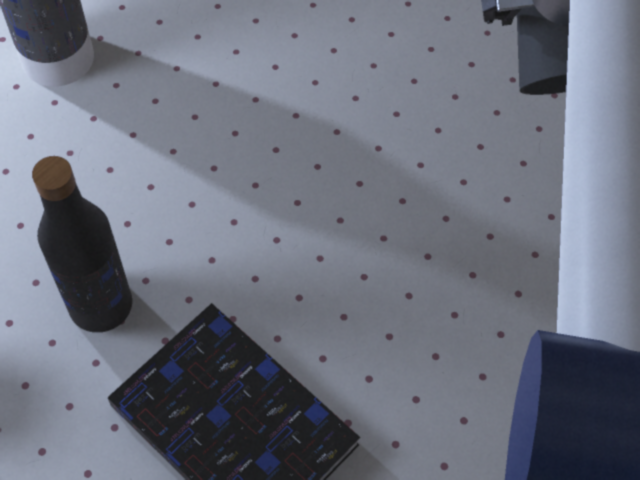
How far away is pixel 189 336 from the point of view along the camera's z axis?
1.032 meters

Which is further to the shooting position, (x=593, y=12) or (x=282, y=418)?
(x=282, y=418)

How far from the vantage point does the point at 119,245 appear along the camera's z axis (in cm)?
110.0

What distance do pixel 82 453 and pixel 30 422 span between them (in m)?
0.056

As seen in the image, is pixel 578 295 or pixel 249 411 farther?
pixel 249 411

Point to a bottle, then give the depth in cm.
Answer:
(80, 250), 92.8 cm

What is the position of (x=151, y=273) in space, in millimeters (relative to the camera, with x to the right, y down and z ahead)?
(-159, 32, 1086)

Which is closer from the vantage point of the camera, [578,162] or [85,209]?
[578,162]

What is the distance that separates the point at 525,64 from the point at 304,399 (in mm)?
345

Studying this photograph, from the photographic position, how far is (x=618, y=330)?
0.403 metres

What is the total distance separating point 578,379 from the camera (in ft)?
1.232

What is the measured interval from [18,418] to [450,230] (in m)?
0.438

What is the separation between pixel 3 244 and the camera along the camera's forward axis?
3.606ft

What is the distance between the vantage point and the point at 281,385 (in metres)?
1.011

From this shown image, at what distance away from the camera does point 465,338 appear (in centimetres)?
105.7

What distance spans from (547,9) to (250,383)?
0.415 metres

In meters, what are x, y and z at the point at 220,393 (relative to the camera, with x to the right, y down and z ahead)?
(-0.087, 0.135, 1.007)

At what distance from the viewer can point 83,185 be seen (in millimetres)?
1131
